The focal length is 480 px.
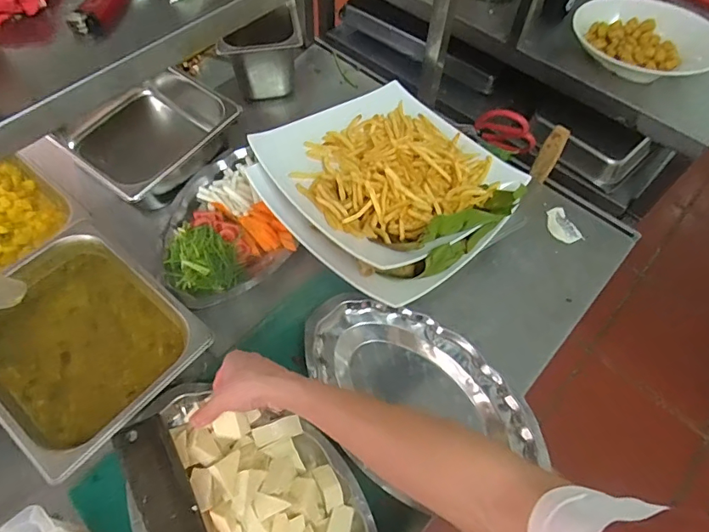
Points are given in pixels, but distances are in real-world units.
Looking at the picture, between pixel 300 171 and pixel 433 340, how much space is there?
1.190 feet

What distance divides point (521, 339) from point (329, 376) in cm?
33.7

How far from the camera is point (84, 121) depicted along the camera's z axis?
1030mm

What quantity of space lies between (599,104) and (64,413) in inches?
56.13

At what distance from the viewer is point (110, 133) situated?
1086 millimetres

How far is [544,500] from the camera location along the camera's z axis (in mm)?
335

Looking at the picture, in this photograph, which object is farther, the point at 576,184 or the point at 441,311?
the point at 576,184

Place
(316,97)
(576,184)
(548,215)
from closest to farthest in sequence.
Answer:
(548,215)
(316,97)
(576,184)

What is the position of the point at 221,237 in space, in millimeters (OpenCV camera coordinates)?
(-237, -50, 843)

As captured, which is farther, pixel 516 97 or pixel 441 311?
pixel 516 97

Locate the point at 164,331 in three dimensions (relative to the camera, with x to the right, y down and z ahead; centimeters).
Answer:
(-31.1, 10.6, 77.5)

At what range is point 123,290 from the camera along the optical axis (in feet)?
2.660

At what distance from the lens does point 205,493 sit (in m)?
0.582

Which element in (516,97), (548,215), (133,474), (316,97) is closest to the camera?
(133,474)

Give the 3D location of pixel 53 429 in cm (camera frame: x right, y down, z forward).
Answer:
(-43.6, 23.6, 68.3)

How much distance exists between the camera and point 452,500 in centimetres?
40.3

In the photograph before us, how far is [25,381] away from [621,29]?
5.423 ft

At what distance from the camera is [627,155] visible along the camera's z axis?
142.7 centimetres

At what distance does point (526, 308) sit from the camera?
0.838 m

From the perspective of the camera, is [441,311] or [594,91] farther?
[594,91]

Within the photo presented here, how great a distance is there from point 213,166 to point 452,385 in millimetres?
614

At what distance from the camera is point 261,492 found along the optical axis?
59.2 cm

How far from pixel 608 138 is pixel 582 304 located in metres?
0.813
